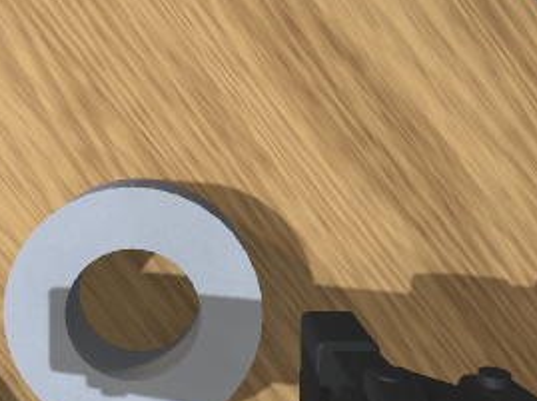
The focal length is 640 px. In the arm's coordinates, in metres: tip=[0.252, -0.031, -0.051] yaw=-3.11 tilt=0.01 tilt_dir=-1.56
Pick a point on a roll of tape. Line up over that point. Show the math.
Roll of tape: at (106, 370)
Where the gripper would land: (155, 297)
Error right in the picture: about -0.011 m
Error up in the picture: about -0.014 m
Picture right, in the arm's axes = (cos(yaw), sin(yaw)) = (cos(-3.11), sin(-3.11)) = (-1.000, -0.032)
Picture up, in the arm's axes = (-sin(yaw), cos(yaw)) = (0.032, -1.000)
Move = error right * picture right + error up * picture up = -0.011 * (-1.000, -0.032) + (-0.014) * (0.032, -1.000) = (0.011, 0.014) m
New position = tip + move = (0.252, -0.031) + (0.011, 0.014) = (0.263, -0.017) m
Distance to move = sqrt(0.011^2 + 0.014^2) = 0.018 m
Already lined up (within 0.02 m)? 0.018 < 0.02, so yes
